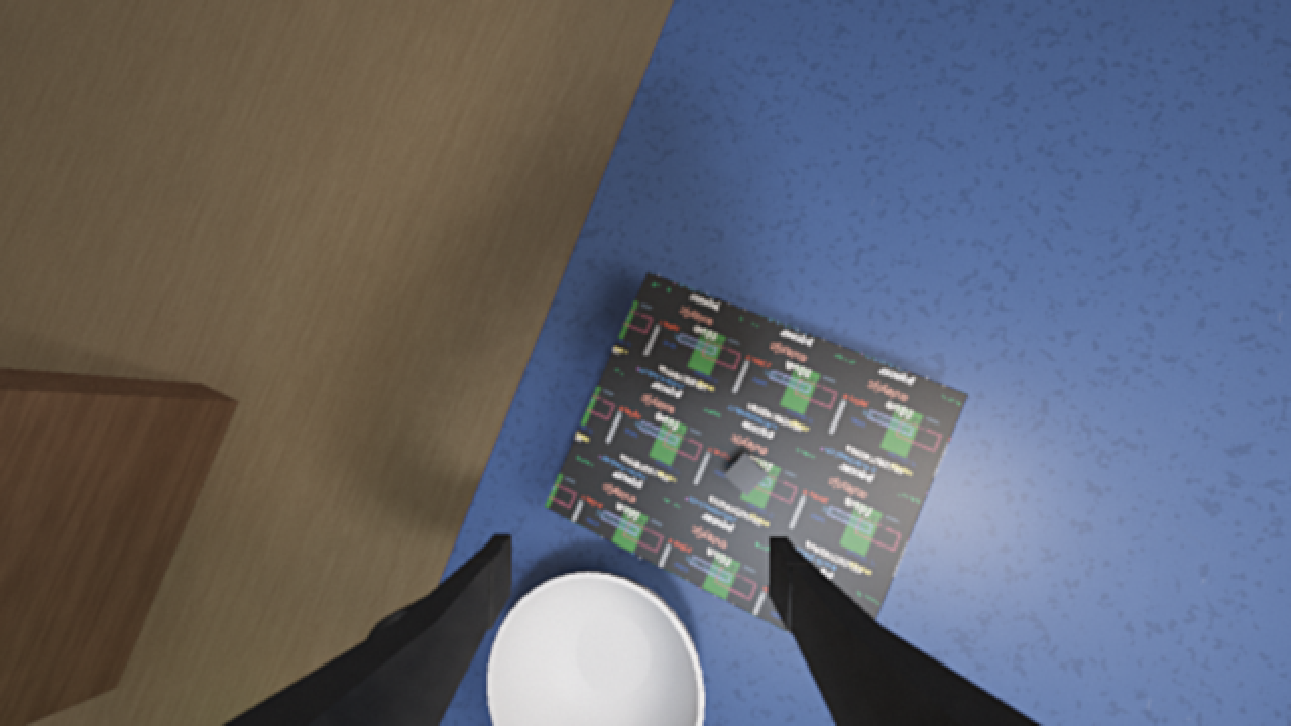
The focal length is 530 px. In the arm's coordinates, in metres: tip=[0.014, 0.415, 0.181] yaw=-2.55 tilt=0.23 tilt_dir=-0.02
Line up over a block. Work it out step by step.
Block: at (745, 474)
Going straight down, the gripper lands at: (704, 481)
Error right in the image ≈ 0.029 m
Error up in the image ≈ 0.008 m
Image right, in the arm's axes = (cos(yaw), sin(yaw)) = (cos(-2.55), sin(-2.55)) = (-0.830, -0.558)
Image up, in the arm's axes = (-sin(yaw), cos(yaw)) = (0.558, -0.830)
Move = error right * image right + error up * image up = 0.029 * (-0.830, -0.558) + 0.008 * (0.558, -0.830) = (-0.020, -0.023) m
Target = tip + move = (0.014, 0.415) + (-0.020, -0.023) = (-0.006, 0.392) m
Distance to move = sqrt((-0.020)^2 + (-0.023)^2) = 0.030 m
Lined up to begin with (within 0.02 m)? 0.030 >= 0.02, so no
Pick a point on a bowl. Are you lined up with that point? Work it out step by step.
Bowl: at (594, 658)
Going straight down, the gripper lands at: (704, 481)
Error right in the image ≈ -0.096 m
Error up in the image ≈ -0.151 m
Image right, in the arm's axes = (cos(yaw), sin(yaw)) = (cos(-2.55), sin(-2.55)) = (-0.830, -0.558)
Image up, in the arm's axes = (-sin(yaw), cos(yaw)) = (0.558, -0.830)
Move = error right * image right + error up * image up = -0.096 * (-0.830, -0.558) + (-0.151) * (0.558, -0.830) = (-0.005, 0.179) m
Target = tip + move = (0.014, 0.415) + (-0.005, 0.179) = (0.009, 0.594) m
Distance to move = sqrt((-0.005)^2 + 0.179^2) = 0.179 m
Lined up (within 0.02 m)? 0.179 >= 0.02, so no
